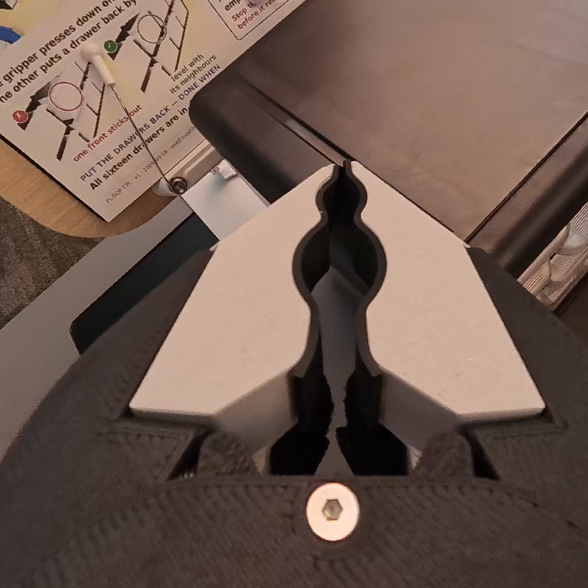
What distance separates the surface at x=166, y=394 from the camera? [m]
approximately 0.075 m
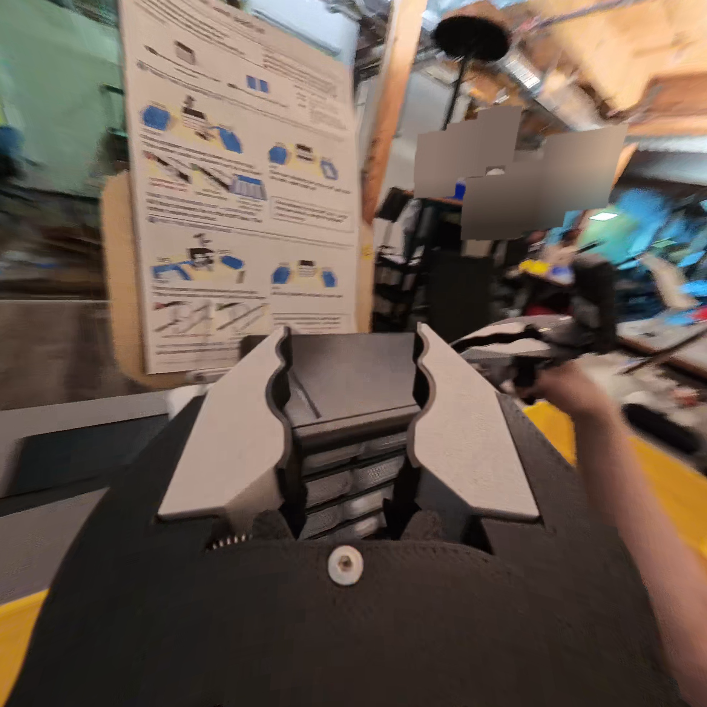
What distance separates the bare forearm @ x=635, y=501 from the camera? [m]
approximately 0.326 m
